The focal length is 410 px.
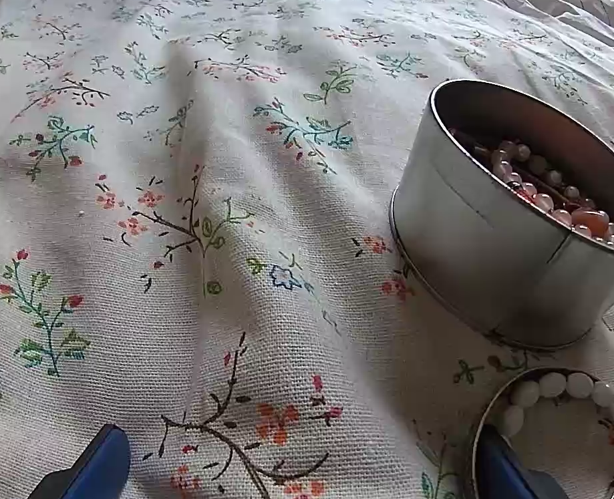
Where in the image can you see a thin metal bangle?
[531, 373]

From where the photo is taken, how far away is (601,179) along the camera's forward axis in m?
0.14

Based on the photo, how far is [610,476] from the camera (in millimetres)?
89

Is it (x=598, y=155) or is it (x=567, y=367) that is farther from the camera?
(x=598, y=155)

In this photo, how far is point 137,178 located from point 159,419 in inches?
4.34

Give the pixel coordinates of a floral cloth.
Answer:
(179, 294)

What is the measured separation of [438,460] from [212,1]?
1.498 ft

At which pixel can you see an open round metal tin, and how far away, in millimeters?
(526,252), 100 millimeters

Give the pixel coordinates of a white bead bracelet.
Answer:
[607, 397]

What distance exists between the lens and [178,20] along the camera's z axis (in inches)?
12.94

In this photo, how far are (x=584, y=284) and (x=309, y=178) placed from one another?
0.10 metres

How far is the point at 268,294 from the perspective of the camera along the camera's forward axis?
0.11 meters

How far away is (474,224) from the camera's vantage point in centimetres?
10.9

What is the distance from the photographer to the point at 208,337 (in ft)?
0.37

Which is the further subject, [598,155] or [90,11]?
[90,11]

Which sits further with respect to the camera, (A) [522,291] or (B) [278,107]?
(B) [278,107]

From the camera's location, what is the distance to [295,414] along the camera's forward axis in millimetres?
89

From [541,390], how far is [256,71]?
200 millimetres

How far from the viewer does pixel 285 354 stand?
9.7 cm

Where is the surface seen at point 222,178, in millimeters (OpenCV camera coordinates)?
(-30, -26, 146)

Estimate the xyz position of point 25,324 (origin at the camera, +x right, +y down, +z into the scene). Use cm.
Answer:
(-9.1, 2.1, 11.0)
